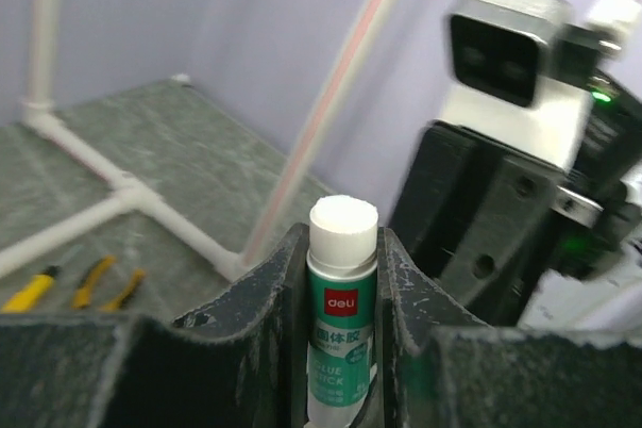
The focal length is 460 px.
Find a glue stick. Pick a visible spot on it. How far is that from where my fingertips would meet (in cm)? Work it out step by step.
Where the fingertips would meet: pixel (348, 234), depth ~ 14.9 cm
Glue stick: pixel (341, 263), depth ~ 11.0 cm
Ahead = object depth - fingertip depth = 11.0 - 14.9 = -3.9 cm
Right of the fingertips ~ 0.0 cm
Down from the fingertips ~ 0.2 cm
Total distance = sqrt(ahead**2 + right**2 + down**2) = sqrt((-3.9)**2 + 0.0**2 + 0.2**2) = 3.9 cm
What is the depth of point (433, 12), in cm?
75.8
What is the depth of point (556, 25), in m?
0.165
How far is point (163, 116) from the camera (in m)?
0.829
